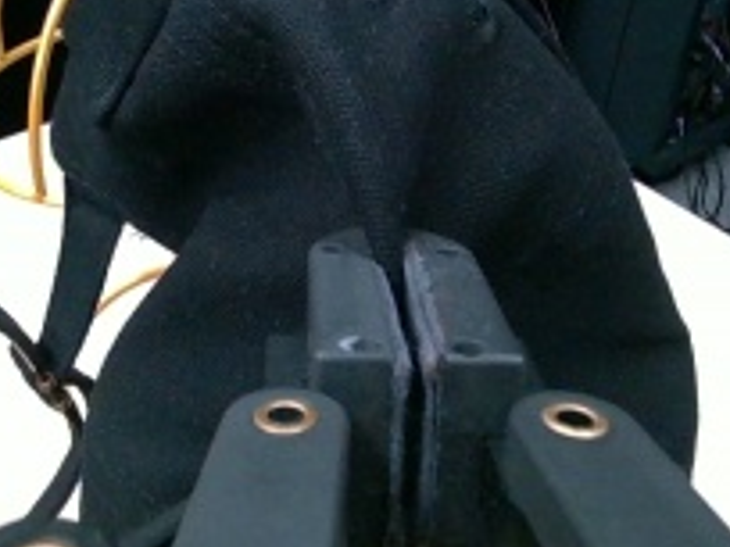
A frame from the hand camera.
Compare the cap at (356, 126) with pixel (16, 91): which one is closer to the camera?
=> The cap at (356, 126).
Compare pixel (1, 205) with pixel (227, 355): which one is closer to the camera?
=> Pixel (227, 355).
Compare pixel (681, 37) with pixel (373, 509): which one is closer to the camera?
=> Pixel (373, 509).
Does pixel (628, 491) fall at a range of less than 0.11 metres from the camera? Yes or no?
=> Yes.
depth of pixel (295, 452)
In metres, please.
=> 0.066 metres.
